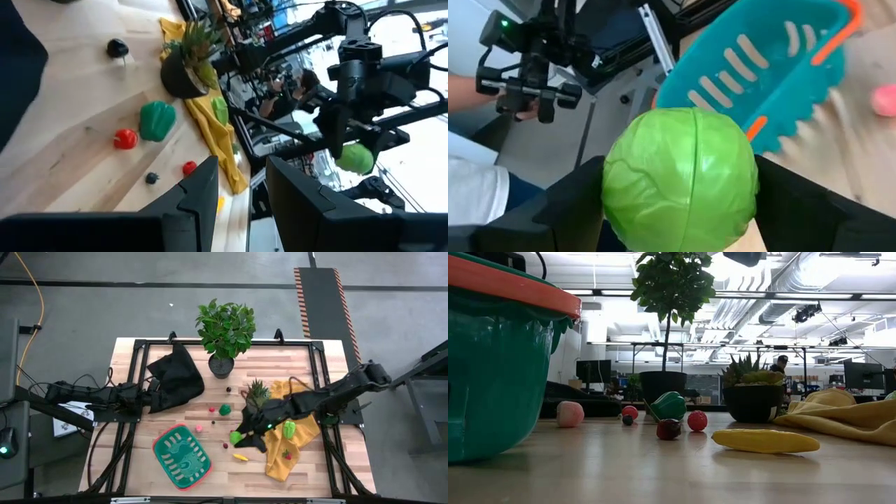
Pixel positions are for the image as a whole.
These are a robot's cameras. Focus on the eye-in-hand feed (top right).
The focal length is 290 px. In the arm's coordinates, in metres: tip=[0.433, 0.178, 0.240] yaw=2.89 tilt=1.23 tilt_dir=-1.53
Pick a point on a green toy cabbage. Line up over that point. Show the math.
Green toy cabbage: at (680, 180)
Where the gripper would land: (679, 168)
Error right in the image: about 0.011 m
Error up in the image: about -0.019 m
Image right, in the arm's axes = (cos(yaw), sin(yaw)) = (cos(2.89), sin(2.89)) = (-0.969, 0.249)
Image up, in the arm's axes = (-sin(yaw), cos(yaw)) = (-0.249, -0.969)
Move = error right * image right + error up * image up = 0.011 * (-0.969, 0.249) + (-0.019) * (-0.249, -0.969) = (-0.006, 0.021) m
Goal = tip + move = (0.433, 0.178) + (-0.006, 0.021) = (0.427, 0.199) m
Distance to move = sqrt((-0.006)^2 + 0.021^2) = 0.022 m
Lined up before moving (within 0.02 m)? 0.022 >= 0.02, so no
